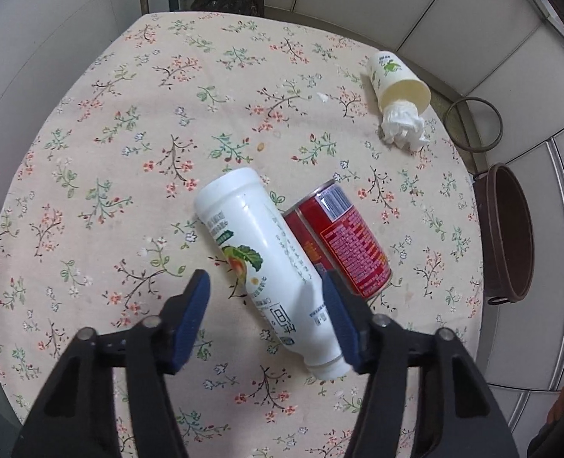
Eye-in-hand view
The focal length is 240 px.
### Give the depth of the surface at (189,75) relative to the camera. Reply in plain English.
The camera sees the surface at (189,75) at a depth of 192 mm.

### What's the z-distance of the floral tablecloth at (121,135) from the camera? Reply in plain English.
In camera coordinates, the floral tablecloth at (121,135) has a depth of 167 mm.

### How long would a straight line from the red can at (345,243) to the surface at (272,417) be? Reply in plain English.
Going straight from the red can at (345,243) to the surface at (272,417) covers 155 mm.

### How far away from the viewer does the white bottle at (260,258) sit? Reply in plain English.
In this image, the depth of the white bottle at (260,258) is roughly 134 mm.

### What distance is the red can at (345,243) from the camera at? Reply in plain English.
Along the camera's viewing axis, the red can at (345,243) is 148 mm out.

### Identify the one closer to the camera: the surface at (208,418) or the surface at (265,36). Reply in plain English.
In the comparison between the surface at (208,418) and the surface at (265,36), the closer to the camera is the surface at (208,418).

